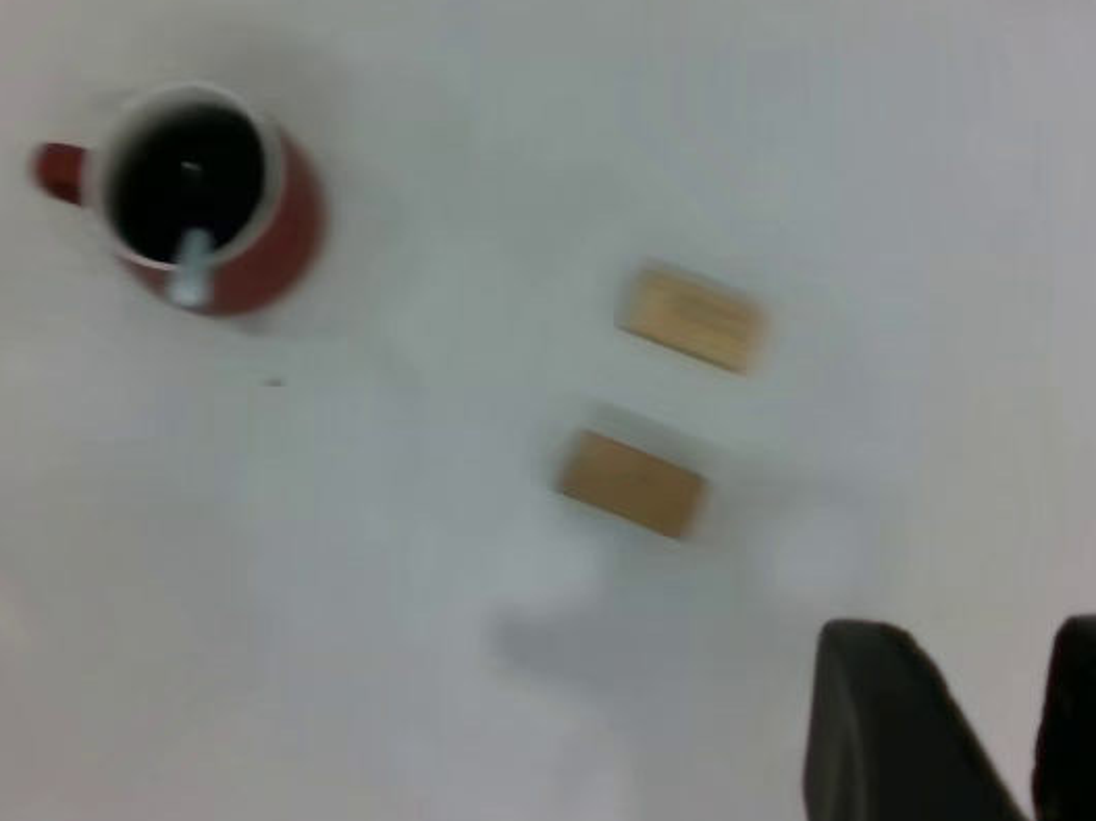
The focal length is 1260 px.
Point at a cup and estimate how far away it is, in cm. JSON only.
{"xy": [200, 196], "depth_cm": 58.3}
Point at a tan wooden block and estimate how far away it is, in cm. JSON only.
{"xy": [620, 479], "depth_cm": 56.8}
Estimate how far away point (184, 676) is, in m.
0.59
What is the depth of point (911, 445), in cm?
59.6
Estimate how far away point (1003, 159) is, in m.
0.61
